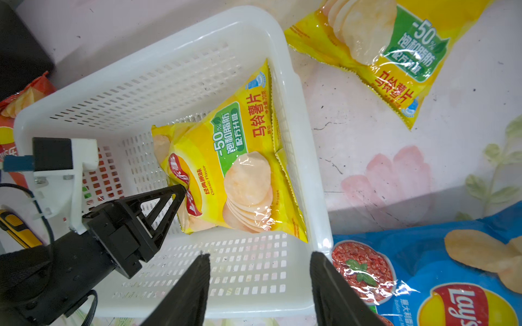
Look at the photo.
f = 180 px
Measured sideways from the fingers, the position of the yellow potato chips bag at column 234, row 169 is 2.5 centimeters left.
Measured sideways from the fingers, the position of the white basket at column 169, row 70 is 9.6 centimeters left.
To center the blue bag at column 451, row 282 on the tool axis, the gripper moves 18.3 centimeters right and 8.7 centimeters down.
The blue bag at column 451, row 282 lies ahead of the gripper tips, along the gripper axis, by 4.6 centimeters.
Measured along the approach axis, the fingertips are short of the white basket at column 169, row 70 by 14.8 centimeters.
